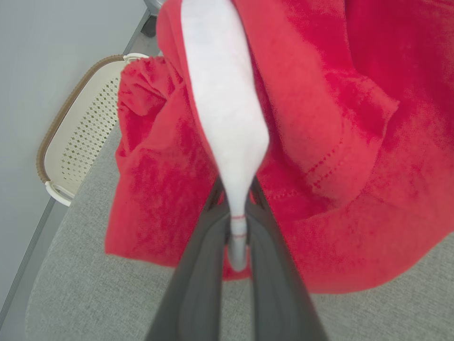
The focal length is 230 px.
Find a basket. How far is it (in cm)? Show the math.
Location: (83, 123)
Endpoints: (46, 189), (122, 55)
Size in pixels = √((122 - 46)² + (189 - 55)²) = 154 px
Real size ≈ 32.6 cm
Distance = focal length · real size / size in pixels = 230 · 32.6 / 154 = 48.7 cm
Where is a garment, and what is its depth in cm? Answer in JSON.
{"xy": [388, 76], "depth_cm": 9.2}
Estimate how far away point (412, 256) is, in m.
0.11
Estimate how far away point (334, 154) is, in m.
0.08
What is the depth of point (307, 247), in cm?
10.7
